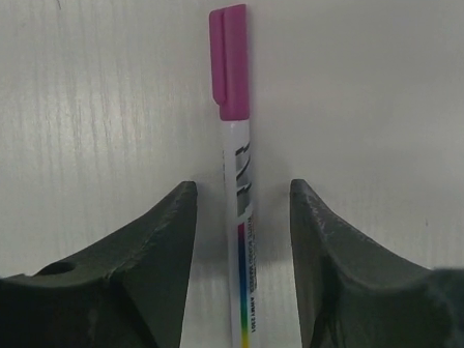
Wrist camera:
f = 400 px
width check, the purple cap vs 3 centimeters: is it wider

nope

What would the purple cap measure tip to tip? Round it. Tell me briefly.

My estimate is 4 centimeters.

camera to the purple cap distance pls
Round it. Tell me briefly.

Maybe 14 centimeters.

